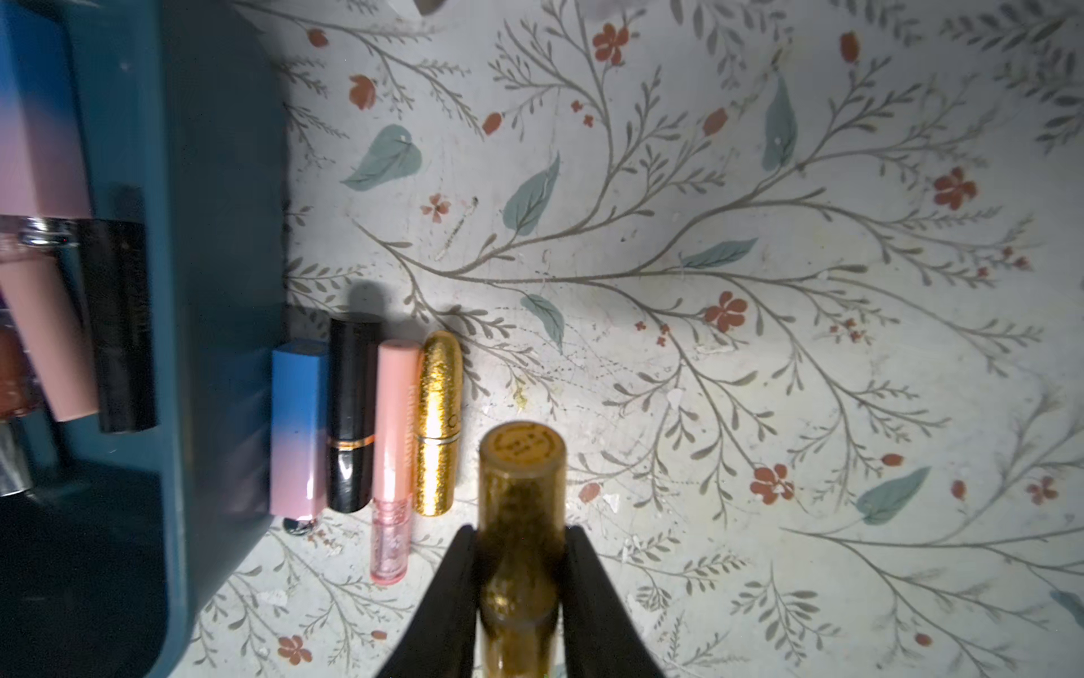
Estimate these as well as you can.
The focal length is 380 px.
The horizontal direction the shallow teal-blue plastic storage box located at (141, 518) must move in the image to reach the gold glitter lipstick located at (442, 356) is right.
In image terms, the vertical direction the shallow teal-blue plastic storage box located at (141, 518) must move to reach the pink gloss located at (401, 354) is up.
The horizontal direction the shallow teal-blue plastic storage box located at (141, 518) must move in the image to reach the pink gloss is right.
In image terms, the vertical direction the gold glitter lipstick must move to reach the shallow teal-blue plastic storage box located at (141, 518) is down.
